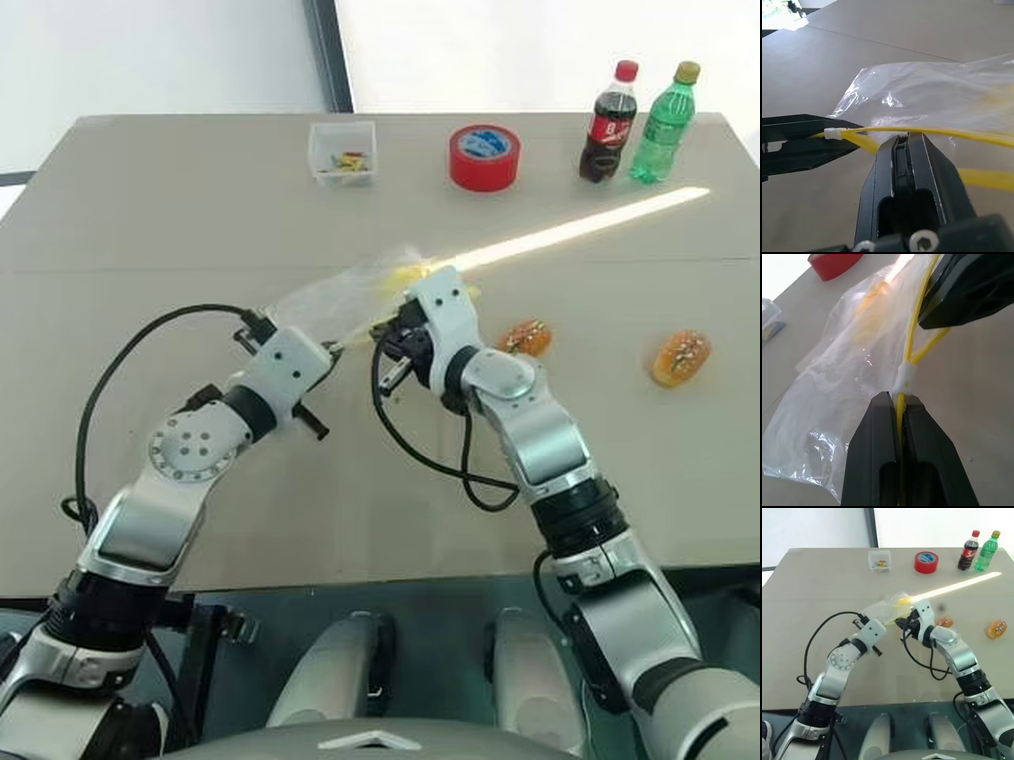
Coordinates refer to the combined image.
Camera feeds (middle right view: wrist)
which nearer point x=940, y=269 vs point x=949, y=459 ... point x=949, y=459
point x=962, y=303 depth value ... 9 cm
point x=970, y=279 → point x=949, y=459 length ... 6 cm
